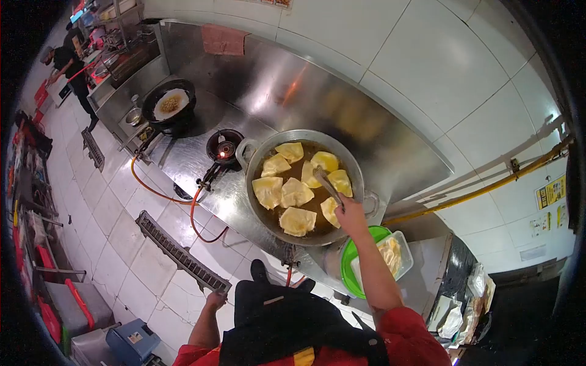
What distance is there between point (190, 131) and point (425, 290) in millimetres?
1551

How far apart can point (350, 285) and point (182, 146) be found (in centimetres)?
106.7

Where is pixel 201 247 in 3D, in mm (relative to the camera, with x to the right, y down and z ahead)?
(-774, 505, 1369)

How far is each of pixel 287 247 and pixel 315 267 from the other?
0.591 ft

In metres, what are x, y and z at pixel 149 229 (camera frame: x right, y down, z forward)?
(-1.350, 0.403, 1.341)

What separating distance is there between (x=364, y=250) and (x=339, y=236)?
0.209 metres

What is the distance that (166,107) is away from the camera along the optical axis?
800mm

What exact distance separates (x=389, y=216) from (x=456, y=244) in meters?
0.534

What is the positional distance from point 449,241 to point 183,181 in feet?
4.798

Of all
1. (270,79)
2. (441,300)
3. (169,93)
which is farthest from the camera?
(270,79)

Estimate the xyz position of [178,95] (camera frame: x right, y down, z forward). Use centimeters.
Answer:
(-65.8, -52.3, 83.1)

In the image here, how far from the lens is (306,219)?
0.679 metres

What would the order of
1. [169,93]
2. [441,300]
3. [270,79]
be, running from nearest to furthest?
[441,300] < [169,93] < [270,79]

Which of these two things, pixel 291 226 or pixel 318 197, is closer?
pixel 291 226

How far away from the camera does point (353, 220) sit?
51.0 centimetres

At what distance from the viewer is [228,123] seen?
3.437 feet

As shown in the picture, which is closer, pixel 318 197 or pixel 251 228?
pixel 318 197

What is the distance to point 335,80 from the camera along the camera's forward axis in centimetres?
96.6

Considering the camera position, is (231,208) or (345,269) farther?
(231,208)

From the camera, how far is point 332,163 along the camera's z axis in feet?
2.579

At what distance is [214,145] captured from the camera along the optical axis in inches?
34.07

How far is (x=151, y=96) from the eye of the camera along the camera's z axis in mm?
859

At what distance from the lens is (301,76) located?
1.069 m
